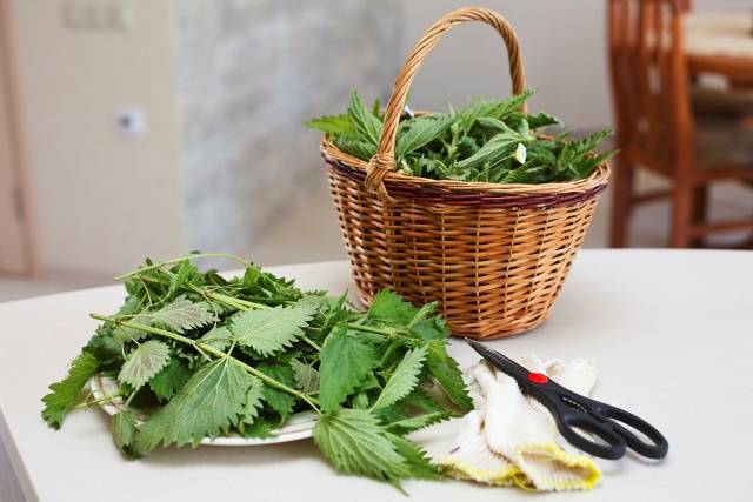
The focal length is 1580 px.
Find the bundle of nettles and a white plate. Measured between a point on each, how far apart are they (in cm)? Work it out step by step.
Bundle of nettles: pixel (268, 367), depth ~ 132.1 cm
White plate: pixel (280, 434), depth ~ 128.3 cm
Gap in the image plane ~ 5.3 cm
Depth gap = 132.1 - 128.3 = 3.8 cm
Distance = sqrt(gap in the image plane**2 + depth gap**2) = sqrt(5.3**2 + 3.8**2) = 6.5 cm
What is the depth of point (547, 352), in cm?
151.2
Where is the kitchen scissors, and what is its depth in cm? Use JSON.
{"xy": [581, 414], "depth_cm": 131.0}
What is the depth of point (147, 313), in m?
1.379
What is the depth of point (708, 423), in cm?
136.6
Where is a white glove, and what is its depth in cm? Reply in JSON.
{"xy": [521, 432], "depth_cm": 128.5}
